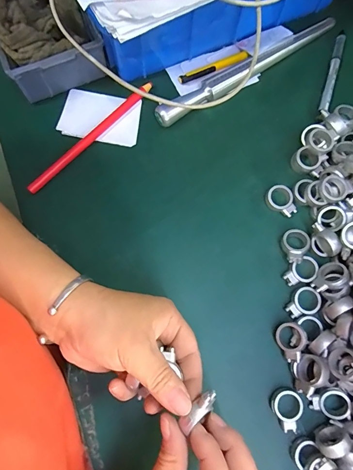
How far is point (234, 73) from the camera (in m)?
0.344
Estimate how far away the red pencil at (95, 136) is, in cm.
34.0
